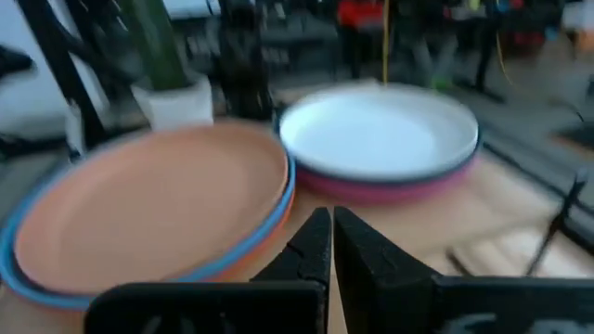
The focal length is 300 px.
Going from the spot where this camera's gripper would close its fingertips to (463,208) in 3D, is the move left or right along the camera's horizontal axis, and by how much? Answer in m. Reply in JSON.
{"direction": "right", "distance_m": 0.120}

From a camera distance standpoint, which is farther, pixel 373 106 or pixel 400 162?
pixel 373 106

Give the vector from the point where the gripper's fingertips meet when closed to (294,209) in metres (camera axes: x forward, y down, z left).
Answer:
(0.146, 0.017, 0.018)

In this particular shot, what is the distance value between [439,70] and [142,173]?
346.8cm

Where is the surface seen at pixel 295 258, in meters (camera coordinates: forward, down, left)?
(0.068, 0.020, 0.002)

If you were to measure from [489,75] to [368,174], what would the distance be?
402.8cm

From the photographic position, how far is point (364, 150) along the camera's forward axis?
30.5 cm

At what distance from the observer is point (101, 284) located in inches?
6.81

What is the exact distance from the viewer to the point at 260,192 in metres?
0.24

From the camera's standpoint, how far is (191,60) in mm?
533

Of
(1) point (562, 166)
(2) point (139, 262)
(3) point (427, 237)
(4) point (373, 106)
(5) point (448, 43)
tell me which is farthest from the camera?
(5) point (448, 43)

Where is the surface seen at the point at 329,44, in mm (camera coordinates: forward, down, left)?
(1074, -440, -94)

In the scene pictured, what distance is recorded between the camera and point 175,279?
15.4 centimetres

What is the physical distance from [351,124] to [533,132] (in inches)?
111.12

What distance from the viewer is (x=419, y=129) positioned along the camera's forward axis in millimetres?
329

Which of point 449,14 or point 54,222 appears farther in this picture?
point 449,14

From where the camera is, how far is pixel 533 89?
318.6cm

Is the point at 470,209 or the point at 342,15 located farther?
the point at 342,15

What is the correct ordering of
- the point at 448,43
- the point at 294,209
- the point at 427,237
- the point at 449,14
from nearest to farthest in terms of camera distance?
the point at 427,237
the point at 294,209
the point at 449,14
the point at 448,43

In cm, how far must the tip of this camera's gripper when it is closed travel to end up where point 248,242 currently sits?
8.0

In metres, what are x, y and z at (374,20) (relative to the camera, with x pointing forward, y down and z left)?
(2.532, -1.235, -0.598)

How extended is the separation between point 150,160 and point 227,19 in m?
0.34

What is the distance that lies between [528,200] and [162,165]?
0.33m

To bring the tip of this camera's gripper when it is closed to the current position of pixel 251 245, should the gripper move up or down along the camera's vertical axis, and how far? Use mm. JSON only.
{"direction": "down", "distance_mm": 26}

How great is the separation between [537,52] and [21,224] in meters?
4.80

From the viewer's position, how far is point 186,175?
0.28 metres

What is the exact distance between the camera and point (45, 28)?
56.6 centimetres
